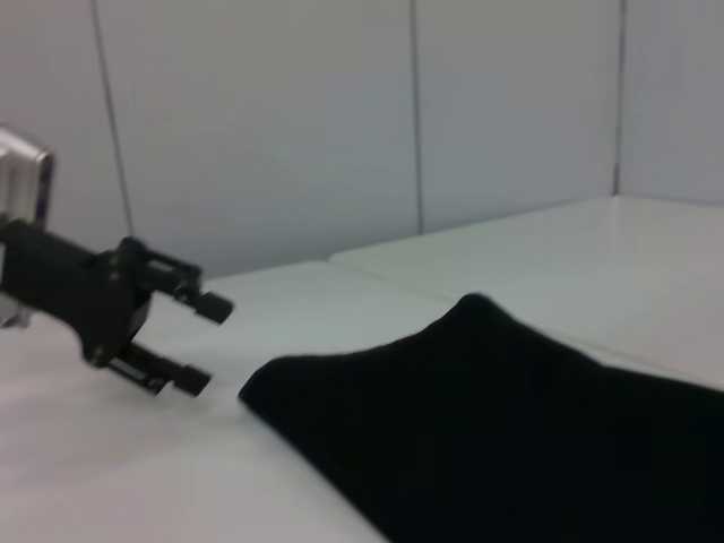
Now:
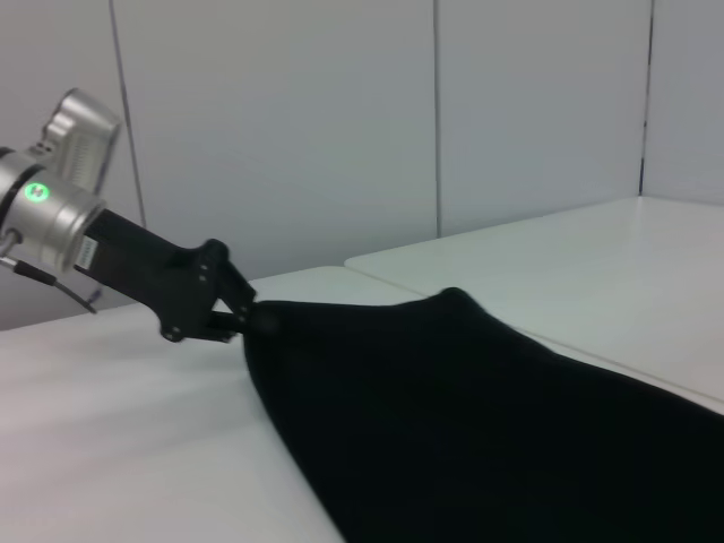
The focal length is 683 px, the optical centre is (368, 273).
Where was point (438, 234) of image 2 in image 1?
[420, 229]
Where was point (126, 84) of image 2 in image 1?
[110, 86]
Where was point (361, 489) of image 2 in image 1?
[358, 466]
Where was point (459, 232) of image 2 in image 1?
[442, 228]
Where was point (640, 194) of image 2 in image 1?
[617, 193]
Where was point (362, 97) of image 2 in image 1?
[344, 97]
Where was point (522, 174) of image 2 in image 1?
[501, 171]
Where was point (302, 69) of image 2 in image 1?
[284, 70]
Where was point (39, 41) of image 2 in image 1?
[23, 44]
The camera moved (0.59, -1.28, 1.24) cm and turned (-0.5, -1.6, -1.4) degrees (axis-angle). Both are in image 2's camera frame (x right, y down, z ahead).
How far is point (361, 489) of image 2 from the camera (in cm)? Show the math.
Match in image 1: (358, 466)
Lens distortion: small
Without the rotation = (358, 466) rotated by (0.5, 1.6, 1.4) degrees = (372, 459)
Disparity in y = 459 - 489 = -30 px
Pixels from centre = 459 - 273 = 186 px
Depth = (focal length * move down - pixels from centre * move ahead) / disparity = (683 * (-1.28) - 186 * 1.24) / (-30) = (-874.24 - 230.64) / (-30) = -1104.88 / (-30) = 36.8 cm
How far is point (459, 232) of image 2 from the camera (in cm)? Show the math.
Match in image 1: (442, 228)
Lens distortion: small
Without the rotation = (442, 228) rotated by (0.5, 1.6, 1.4) degrees = (463, 224)
Disparity in y = 224 - 232 = -8 px, too small to triangulate
Depth: about 98.0 cm
